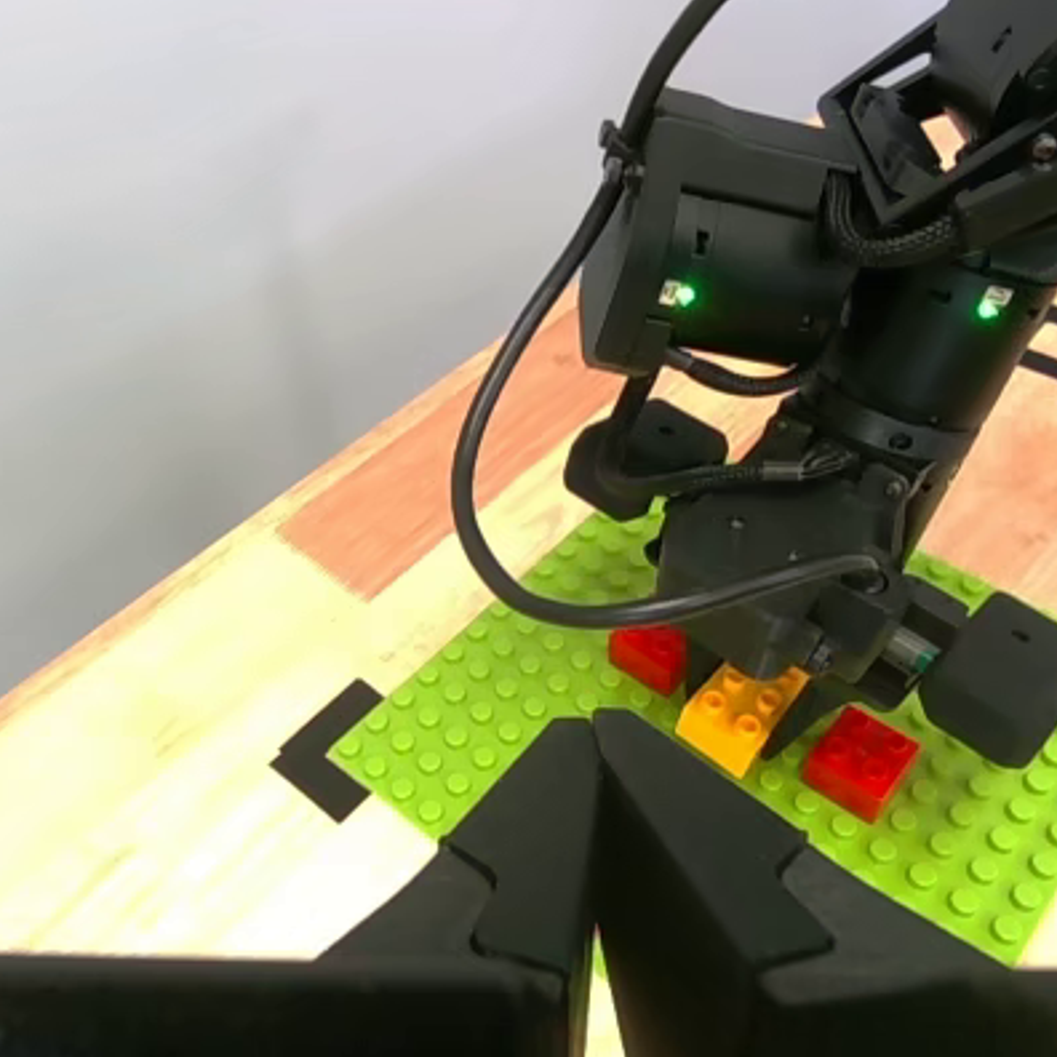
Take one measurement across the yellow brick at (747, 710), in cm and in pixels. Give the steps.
Actual size: about 3.0 cm
Endpoints: (708, 684), (775, 728)
Size in pixels = sqrt((775 - 708)^2 + (728 - 684)^2) = 80 px
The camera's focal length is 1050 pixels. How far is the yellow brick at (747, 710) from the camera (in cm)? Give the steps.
Depth = focal length * actual size / size in pixels = 1050 * 3.0 / 80 = 39.4 cm
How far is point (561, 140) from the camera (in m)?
1.40
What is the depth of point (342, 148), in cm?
114.8
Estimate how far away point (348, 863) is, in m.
0.41
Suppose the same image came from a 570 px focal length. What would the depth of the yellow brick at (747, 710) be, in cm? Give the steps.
Depth = focal length * actual size / size in pixels = 570 * 3.0 / 80 = 21.4 cm
